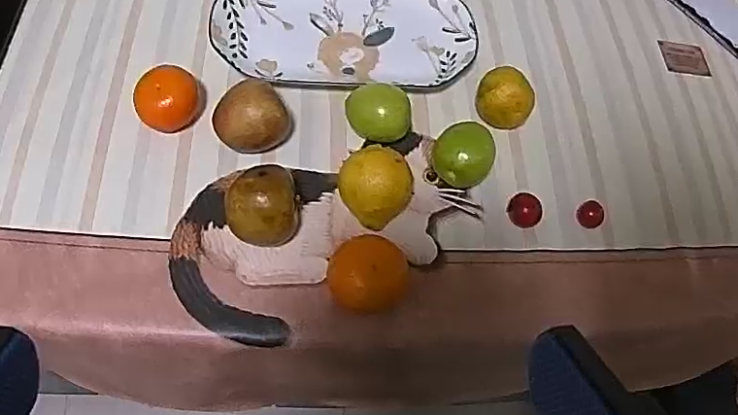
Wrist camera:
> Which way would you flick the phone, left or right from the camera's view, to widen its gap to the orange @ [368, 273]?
right
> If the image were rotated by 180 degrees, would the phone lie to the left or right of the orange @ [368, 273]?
left
